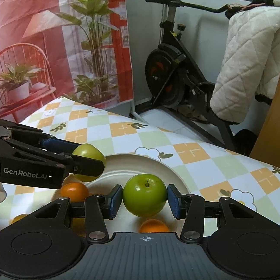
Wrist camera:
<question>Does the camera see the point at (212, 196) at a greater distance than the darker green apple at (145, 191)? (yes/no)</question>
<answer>yes</answer>
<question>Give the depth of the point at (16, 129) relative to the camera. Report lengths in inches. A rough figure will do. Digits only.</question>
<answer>6</answer>
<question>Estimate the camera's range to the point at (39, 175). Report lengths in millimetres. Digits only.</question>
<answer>99</answer>
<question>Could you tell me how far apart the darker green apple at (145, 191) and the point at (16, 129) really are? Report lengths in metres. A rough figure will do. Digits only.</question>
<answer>0.16</answer>
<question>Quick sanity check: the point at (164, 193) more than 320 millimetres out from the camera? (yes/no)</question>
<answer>no</answer>
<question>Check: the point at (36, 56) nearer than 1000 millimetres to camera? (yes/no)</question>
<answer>yes</answer>
